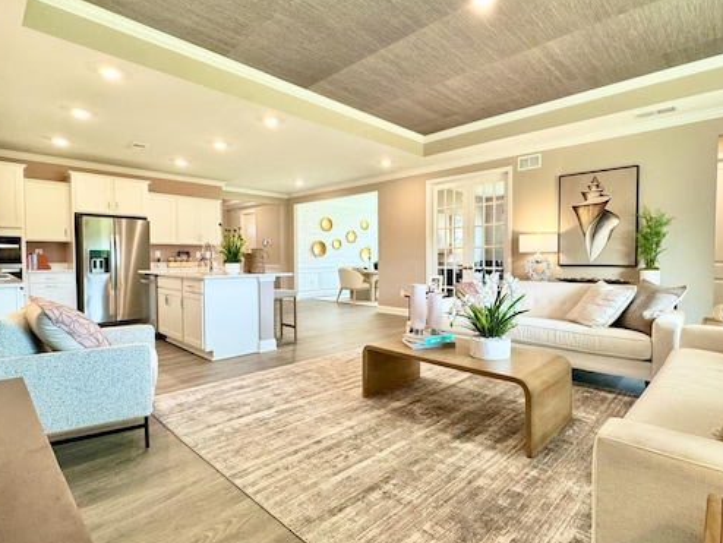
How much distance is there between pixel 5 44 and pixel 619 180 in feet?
18.5

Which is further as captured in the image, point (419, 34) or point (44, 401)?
point (419, 34)

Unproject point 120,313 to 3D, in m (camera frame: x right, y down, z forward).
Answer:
(-3.55, 0.64, 6.18)

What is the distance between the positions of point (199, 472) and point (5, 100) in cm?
421

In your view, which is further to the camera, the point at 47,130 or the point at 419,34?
the point at 47,130

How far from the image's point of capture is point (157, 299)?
5.18m

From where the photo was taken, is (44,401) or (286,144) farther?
(286,144)

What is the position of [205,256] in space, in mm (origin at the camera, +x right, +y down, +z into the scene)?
(-1942, -184, 5139)

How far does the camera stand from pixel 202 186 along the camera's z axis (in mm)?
7648

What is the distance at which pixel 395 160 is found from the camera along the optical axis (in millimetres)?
5981

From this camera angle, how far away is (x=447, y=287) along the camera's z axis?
6.10m

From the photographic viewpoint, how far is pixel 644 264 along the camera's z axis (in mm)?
3911

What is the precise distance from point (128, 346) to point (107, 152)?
4.86 m

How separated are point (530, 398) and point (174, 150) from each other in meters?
5.61

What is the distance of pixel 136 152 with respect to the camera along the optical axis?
587 centimetres

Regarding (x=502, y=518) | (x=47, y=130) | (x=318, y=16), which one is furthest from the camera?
(x=47, y=130)

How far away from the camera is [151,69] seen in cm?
321

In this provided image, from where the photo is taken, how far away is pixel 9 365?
1960mm

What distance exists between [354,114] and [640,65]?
3043mm

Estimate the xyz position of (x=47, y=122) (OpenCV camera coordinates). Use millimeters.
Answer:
(-3418, -1649, 4651)

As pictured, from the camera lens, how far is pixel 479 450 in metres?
2.04

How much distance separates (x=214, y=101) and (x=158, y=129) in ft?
4.42

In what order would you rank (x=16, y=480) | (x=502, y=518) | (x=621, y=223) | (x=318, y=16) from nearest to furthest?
1. (x=16, y=480)
2. (x=502, y=518)
3. (x=318, y=16)
4. (x=621, y=223)
